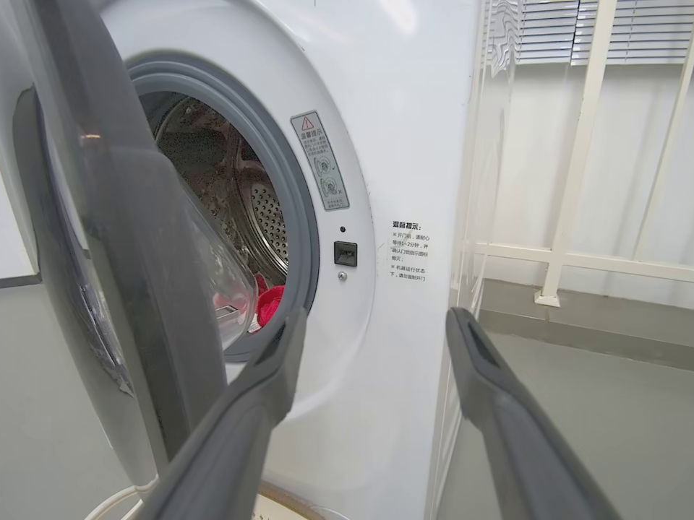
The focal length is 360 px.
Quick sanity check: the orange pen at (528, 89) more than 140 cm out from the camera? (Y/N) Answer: not found
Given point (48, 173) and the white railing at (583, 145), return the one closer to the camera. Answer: point (48, 173)
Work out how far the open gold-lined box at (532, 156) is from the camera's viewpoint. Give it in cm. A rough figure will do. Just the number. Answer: open gold-lined box not found
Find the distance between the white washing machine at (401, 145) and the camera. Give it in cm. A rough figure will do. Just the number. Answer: 26
